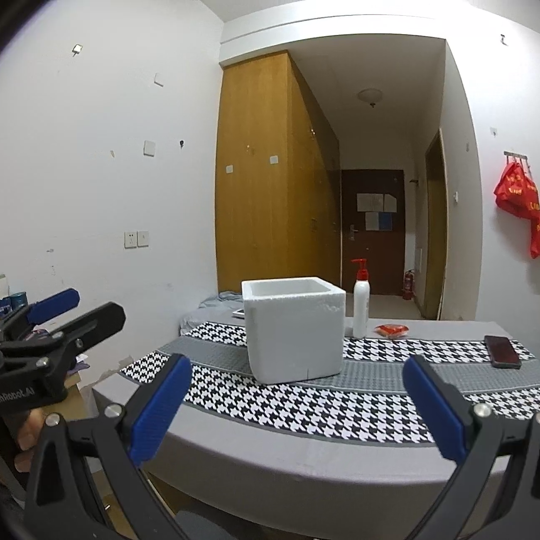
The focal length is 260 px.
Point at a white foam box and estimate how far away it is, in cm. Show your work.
Pixel: (295, 317)
Endpoints: (247, 333), (344, 324)
Apparent size = √((344 − 247)² + (333 − 324)²) = 97 px
True size ≈ 17.1 cm
Distance = focal length × true size ÷ apparent size = 260 × 17.1 ÷ 97 = 45.8 cm
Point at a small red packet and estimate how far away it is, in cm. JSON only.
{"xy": [389, 330], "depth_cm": 61.9}
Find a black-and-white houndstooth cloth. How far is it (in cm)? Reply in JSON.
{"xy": [357, 349], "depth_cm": 57.1}
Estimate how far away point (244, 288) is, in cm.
48.9
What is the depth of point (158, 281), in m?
1.35
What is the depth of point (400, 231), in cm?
381.7
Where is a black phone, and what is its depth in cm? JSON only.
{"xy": [502, 353], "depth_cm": 43.2}
